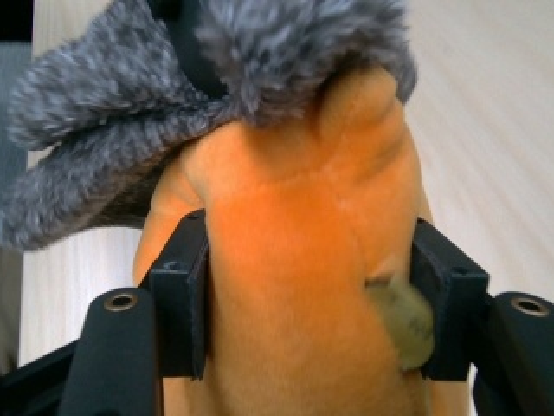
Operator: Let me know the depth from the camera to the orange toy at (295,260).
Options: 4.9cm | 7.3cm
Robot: 7.3cm
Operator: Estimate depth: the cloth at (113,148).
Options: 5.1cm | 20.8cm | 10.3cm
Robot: 10.3cm
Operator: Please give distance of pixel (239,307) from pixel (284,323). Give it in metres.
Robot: 0.009m
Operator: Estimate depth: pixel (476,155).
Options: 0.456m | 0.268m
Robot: 0.268m
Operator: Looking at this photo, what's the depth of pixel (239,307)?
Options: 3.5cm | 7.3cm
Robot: 7.3cm
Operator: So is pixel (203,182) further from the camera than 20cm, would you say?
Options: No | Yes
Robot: No
